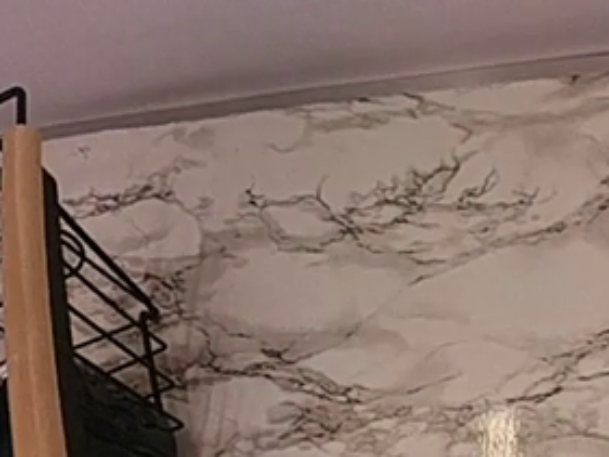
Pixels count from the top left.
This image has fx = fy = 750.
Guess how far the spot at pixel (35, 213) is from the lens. about 29.7 cm
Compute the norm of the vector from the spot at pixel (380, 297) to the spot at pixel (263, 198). about 11.8 cm
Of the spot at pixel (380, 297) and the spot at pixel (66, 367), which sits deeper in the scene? the spot at pixel (380, 297)
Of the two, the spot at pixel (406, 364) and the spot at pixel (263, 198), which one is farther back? the spot at pixel (263, 198)
